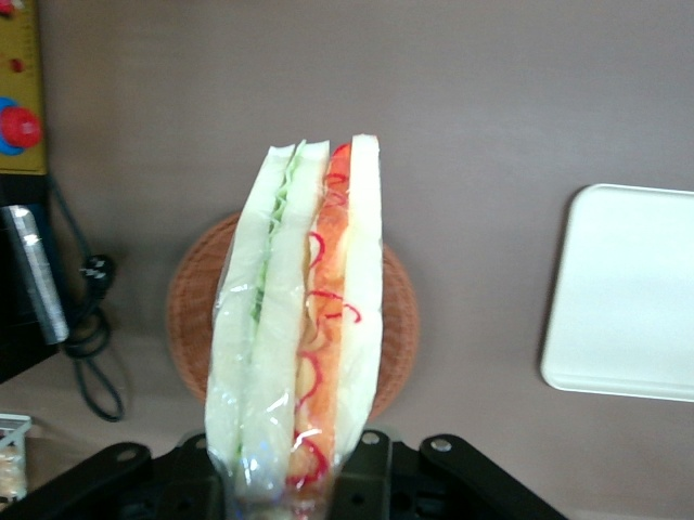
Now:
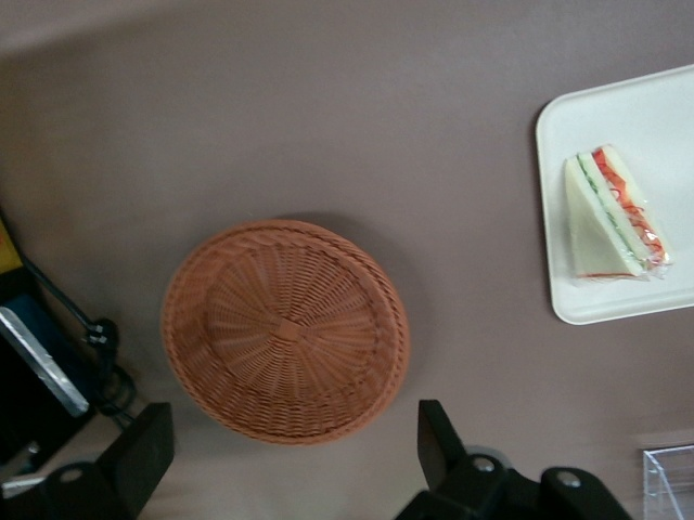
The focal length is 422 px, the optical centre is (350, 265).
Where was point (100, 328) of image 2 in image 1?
[100, 263]
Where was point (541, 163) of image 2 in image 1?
[568, 235]
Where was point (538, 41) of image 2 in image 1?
[594, 133]
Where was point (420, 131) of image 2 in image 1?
[475, 174]
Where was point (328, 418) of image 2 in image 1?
hidden
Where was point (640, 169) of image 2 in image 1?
[644, 266]
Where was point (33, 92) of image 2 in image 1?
[127, 17]
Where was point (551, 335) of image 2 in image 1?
[531, 393]
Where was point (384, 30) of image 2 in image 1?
[472, 79]
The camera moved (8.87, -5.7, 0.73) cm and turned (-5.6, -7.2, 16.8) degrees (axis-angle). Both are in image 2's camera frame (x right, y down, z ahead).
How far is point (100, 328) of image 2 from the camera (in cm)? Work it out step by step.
In image 1: (100, 263)
Lens distortion: small
Without the rotation = (100, 263) rotated by (5.6, 7.2, -16.8) degrees = (170, 284)
Parallax in x = 170 - 100 = 70 px
Pixels from centre = 170 - 350 = -180 px
Depth = (focal length · move right - pixels from centre · move ahead) / parallax = (422 · 8.87 - (-180) · 0.73) / 70 = (3743.14 - (-131.4)) / 70 = 3874.54 / 70 = 55.4 cm
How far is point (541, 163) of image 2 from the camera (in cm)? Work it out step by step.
In image 1: (568, 235)
Lens distortion: small
Without the rotation = (568, 235) rotated by (5.6, 7.2, -16.8) degrees = (618, 113)
Parallax in x = 618 - 541 = 77 px
Pixels from centre = 618 - 350 = 268 px
Depth = (focal length · move right - pixels from centre · move ahead) / parallax = (422 · 8.87 - 268 · 0.73) / 77 = (3743.14 - 195.64) / 77 = 3547.5 / 77 = 46.1 cm
